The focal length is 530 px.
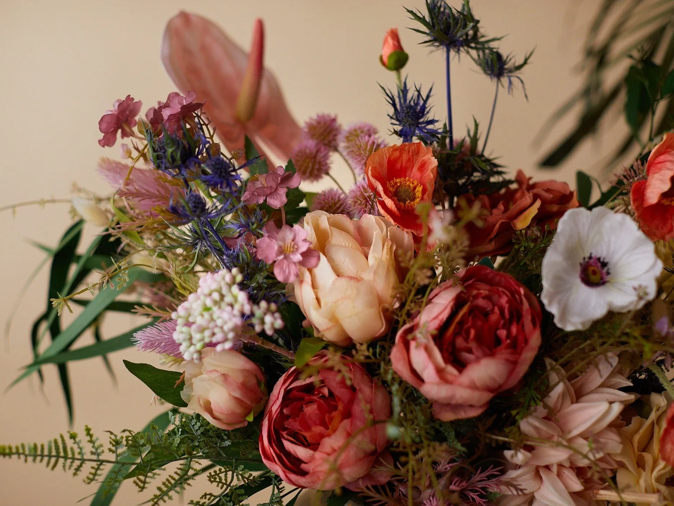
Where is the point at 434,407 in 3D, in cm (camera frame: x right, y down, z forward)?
(6, 9, 31)

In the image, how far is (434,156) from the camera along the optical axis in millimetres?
430

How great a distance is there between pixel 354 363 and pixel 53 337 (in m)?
0.49

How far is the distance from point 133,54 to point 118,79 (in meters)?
0.07

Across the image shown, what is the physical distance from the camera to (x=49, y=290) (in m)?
0.63

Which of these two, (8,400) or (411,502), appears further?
(8,400)

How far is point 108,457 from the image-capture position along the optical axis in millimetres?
1151

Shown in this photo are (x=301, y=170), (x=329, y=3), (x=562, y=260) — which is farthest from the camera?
(x=329, y=3)

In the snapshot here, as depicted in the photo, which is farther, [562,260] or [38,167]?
[38,167]

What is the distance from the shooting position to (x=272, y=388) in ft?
1.29

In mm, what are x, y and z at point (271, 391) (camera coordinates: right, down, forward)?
(-48, 101, 389)

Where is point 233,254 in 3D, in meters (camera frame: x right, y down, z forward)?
(-0.07, 0.00, 0.36)

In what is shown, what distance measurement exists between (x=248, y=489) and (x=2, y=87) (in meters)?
1.25

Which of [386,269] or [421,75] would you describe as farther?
[421,75]

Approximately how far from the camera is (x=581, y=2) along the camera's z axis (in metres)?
1.20

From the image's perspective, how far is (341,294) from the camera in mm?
314

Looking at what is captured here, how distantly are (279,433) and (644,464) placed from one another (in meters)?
0.24

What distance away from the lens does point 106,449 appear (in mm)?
1086

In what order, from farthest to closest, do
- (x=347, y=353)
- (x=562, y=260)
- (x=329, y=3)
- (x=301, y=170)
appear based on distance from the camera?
(x=329, y=3) → (x=301, y=170) → (x=347, y=353) → (x=562, y=260)

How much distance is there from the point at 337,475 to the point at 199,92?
43 cm

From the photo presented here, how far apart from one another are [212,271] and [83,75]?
3.30 feet

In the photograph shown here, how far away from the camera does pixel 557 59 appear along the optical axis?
1.24 meters

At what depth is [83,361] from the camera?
136cm
